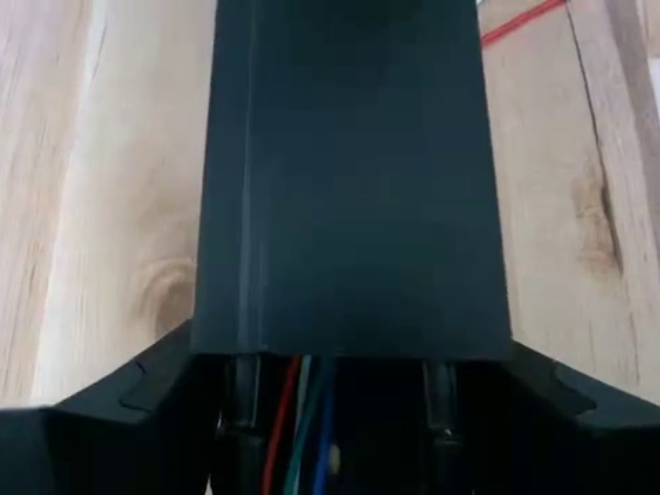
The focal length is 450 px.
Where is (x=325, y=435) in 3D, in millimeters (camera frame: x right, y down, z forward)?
(-1, 40, 94)

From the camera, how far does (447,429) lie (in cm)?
8.1

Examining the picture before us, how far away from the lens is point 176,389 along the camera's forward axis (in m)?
0.064

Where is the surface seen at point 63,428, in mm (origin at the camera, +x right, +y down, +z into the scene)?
(-23, 16, 36)

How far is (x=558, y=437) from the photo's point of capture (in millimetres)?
63

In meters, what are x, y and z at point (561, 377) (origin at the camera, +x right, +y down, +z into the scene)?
(0.036, 0.020, 0.072)

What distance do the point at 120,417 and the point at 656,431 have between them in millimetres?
61

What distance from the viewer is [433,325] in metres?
0.070

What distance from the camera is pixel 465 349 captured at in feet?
0.225

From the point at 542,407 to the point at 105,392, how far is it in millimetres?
63

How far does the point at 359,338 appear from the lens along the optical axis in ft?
0.229

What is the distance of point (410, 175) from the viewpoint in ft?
0.253

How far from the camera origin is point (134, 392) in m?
0.061

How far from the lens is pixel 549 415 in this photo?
0.212 feet

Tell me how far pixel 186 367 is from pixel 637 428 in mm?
60
